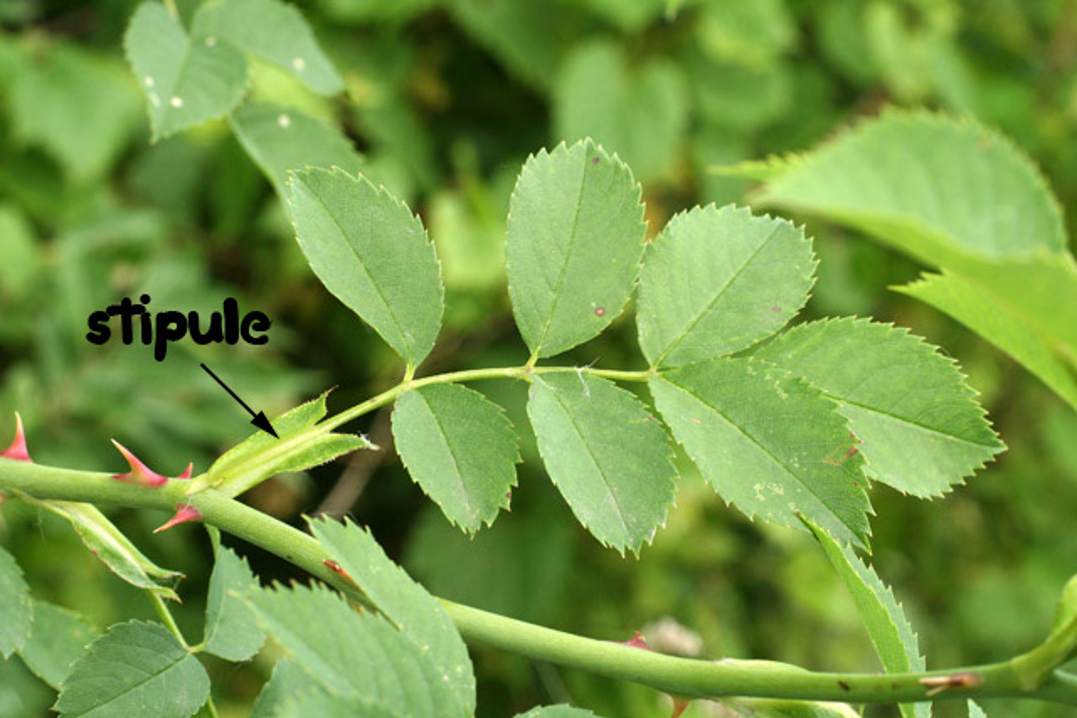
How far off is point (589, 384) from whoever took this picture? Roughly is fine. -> 8 inches.
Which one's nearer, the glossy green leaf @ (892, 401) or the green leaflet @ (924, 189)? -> The green leaflet.
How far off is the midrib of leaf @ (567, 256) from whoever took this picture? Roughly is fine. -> 8 inches.
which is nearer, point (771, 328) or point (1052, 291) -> Point (1052, 291).
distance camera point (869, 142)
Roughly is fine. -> 6 inches.
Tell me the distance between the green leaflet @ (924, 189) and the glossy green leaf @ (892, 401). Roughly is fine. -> 2 inches.
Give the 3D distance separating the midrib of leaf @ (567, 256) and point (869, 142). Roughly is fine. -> 2 inches.
